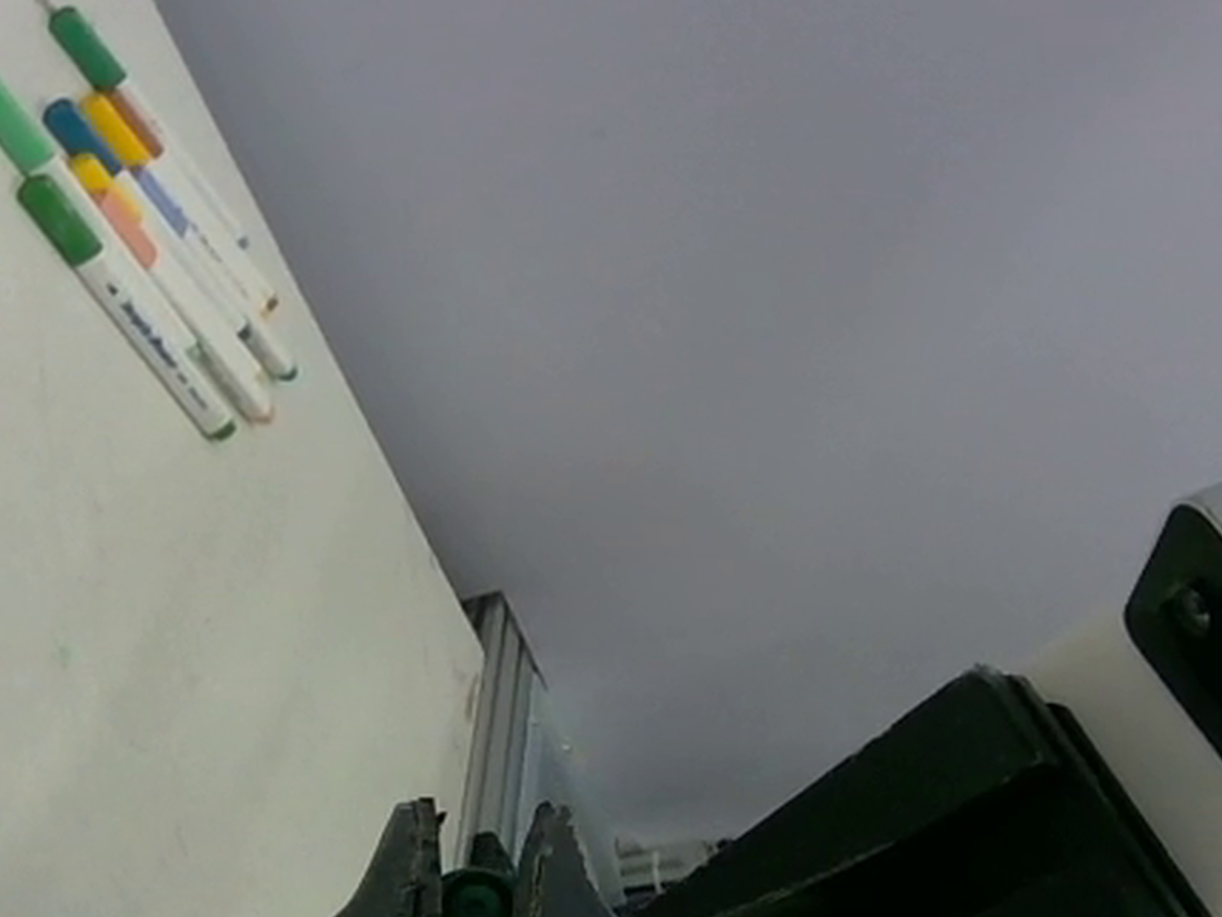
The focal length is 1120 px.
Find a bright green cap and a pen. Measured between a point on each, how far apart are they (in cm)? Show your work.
Bright green cap: pixel (55, 217), depth ≈ 38.4 cm
Pen: pixel (143, 317), depth ≈ 41.9 cm
Offset across the image ≈ 3.1 cm
Depth offset = 41.9 - 38.4 = 3.5 cm
Straight-line distance = √(offset across the image² + depth offset²) = √(3.1² + 3.5²) = 4.7 cm
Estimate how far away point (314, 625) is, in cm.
51.2
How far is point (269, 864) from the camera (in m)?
0.433
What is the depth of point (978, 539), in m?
0.718
